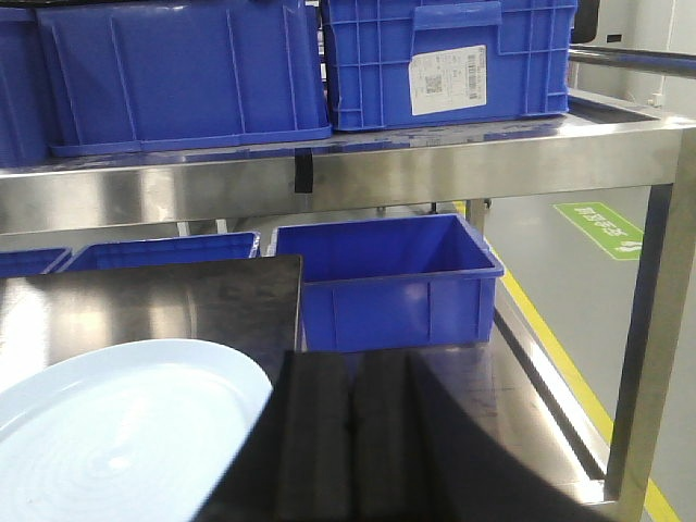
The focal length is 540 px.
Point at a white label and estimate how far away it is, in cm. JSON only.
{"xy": [446, 78], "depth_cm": 69.7}
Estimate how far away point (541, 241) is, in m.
2.712
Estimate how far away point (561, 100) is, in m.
0.715
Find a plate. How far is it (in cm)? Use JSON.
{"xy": [126, 432], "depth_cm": 31.7}
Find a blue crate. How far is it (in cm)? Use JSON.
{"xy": [375, 38], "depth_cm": 66.8}
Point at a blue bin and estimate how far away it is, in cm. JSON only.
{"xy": [189, 73], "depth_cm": 66.5}
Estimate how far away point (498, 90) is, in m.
0.707
